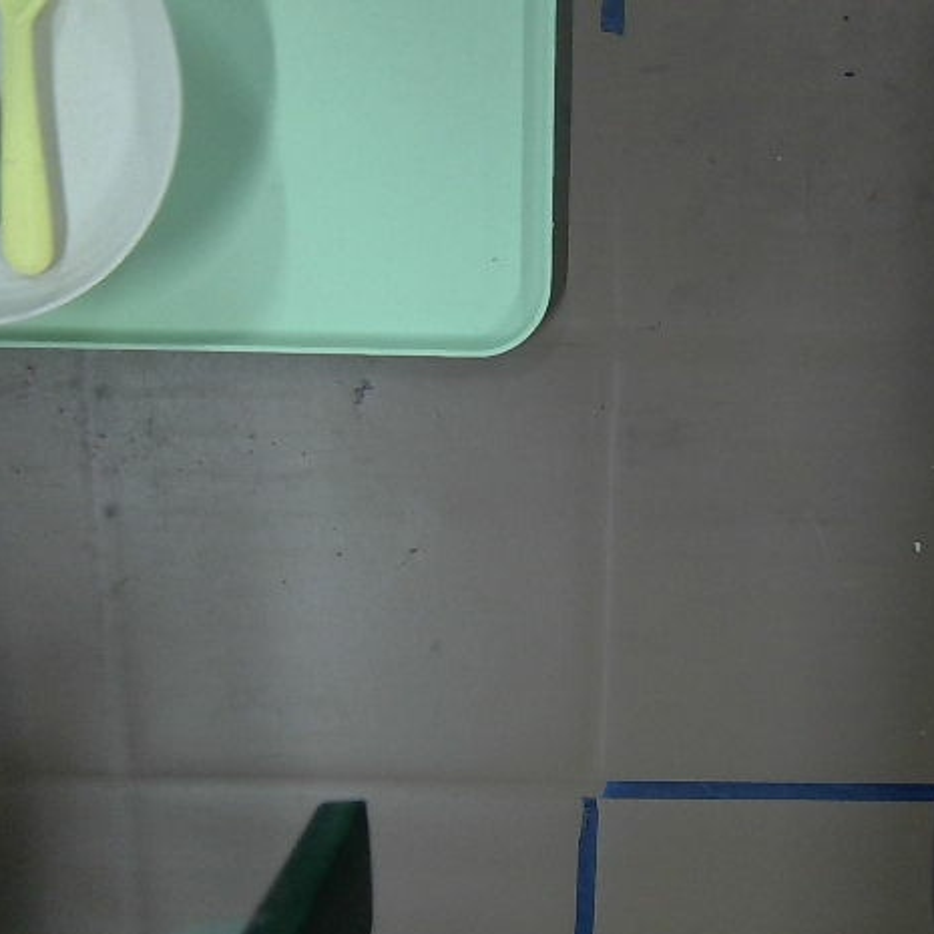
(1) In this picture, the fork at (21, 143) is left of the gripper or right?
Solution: left
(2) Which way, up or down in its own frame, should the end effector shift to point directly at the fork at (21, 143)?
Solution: up
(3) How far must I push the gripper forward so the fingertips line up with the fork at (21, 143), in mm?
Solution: 273 mm
